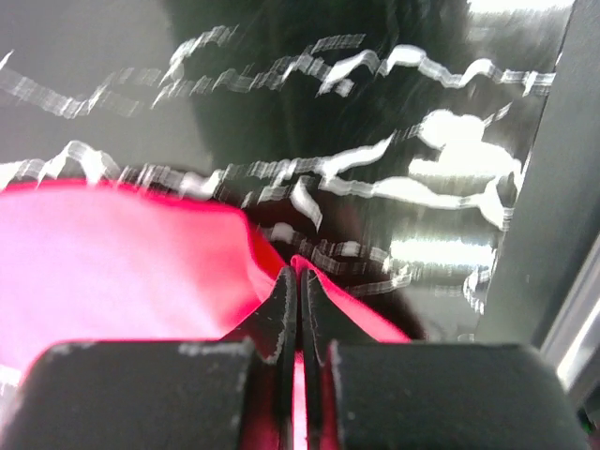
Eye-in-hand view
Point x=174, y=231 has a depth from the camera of 19 centimetres.
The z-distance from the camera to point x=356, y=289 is 19 centimetres.
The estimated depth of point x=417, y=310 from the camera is 19 centimetres.
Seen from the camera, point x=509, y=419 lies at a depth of 3 centimetres.
